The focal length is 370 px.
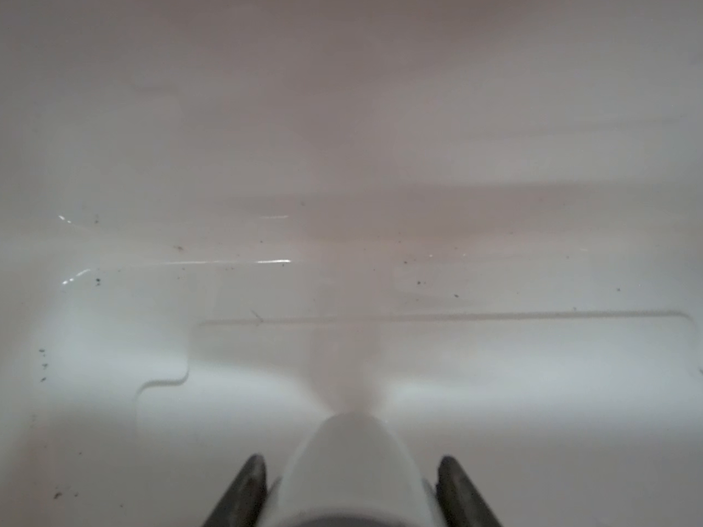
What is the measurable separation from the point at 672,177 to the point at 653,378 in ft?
0.204

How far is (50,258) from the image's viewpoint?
0.429ft

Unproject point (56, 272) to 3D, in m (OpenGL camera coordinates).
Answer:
(-0.105, -0.003, -0.131)

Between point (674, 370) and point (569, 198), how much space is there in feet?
0.210

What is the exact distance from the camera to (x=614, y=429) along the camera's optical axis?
124 millimetres

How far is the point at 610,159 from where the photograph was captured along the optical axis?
0.399 feet

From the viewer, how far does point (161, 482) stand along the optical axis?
0.132 metres

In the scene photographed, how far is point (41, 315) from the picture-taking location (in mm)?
131

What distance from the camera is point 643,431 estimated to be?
12.3 cm

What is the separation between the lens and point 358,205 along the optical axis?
0.126 m

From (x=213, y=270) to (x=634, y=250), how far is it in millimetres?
141

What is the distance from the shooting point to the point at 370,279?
126 millimetres

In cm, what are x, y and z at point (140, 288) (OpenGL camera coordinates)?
(-7.4, -0.8, -12.9)

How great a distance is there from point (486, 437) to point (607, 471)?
0.041m

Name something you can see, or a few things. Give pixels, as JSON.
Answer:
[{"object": "small white round dish", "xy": [350, 491]}]
